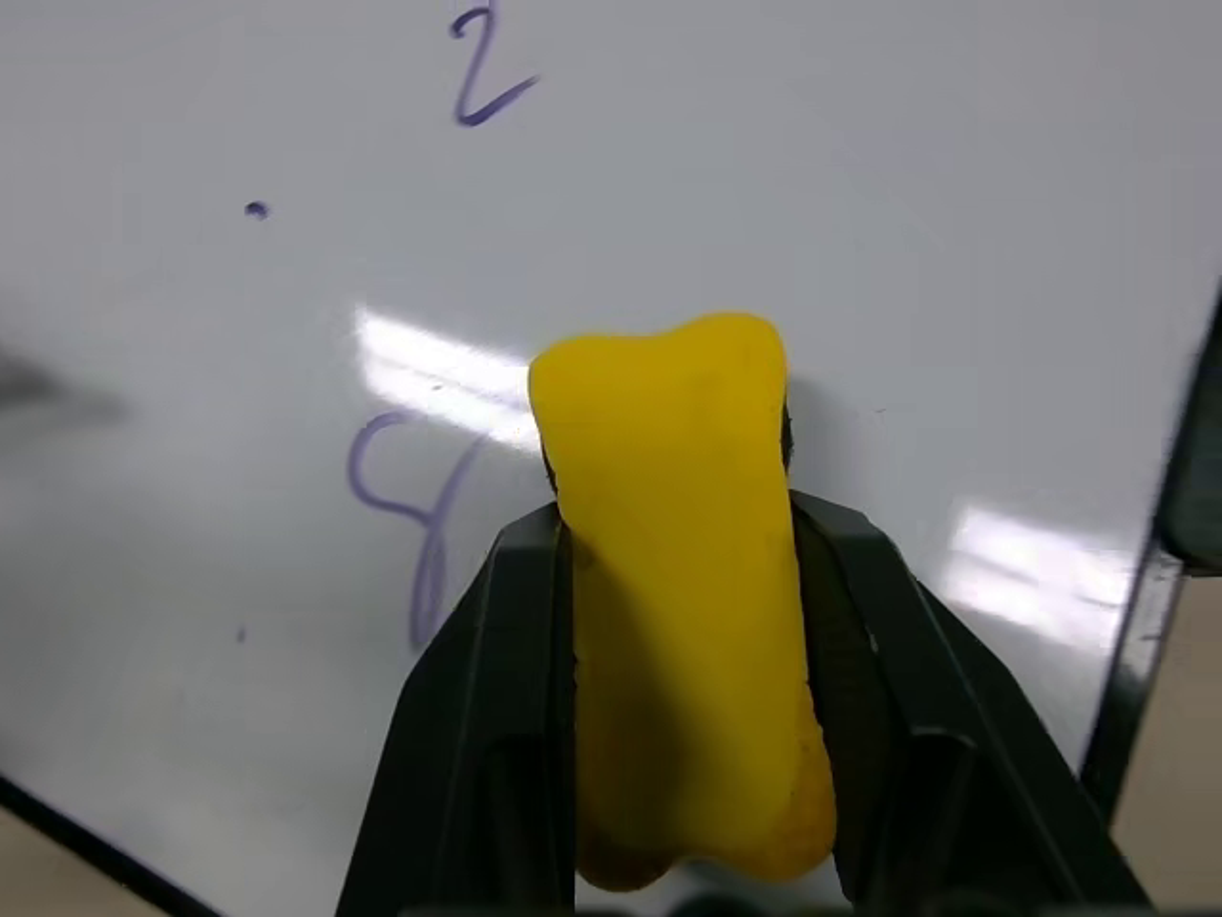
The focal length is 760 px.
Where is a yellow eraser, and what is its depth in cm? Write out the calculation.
Location: (701, 759)
Edges: (654, 337), (708, 857)
Size in the image = √((708 - 654)² + (857 - 337)²) = 523 px
True size ≈ 6.2 cm
Distance = focal length × true size / size in the image = 760 × 6.2 / 523 = 9.0 cm
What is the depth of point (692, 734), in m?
0.085
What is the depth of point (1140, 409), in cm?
10.6
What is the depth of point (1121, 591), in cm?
10.3
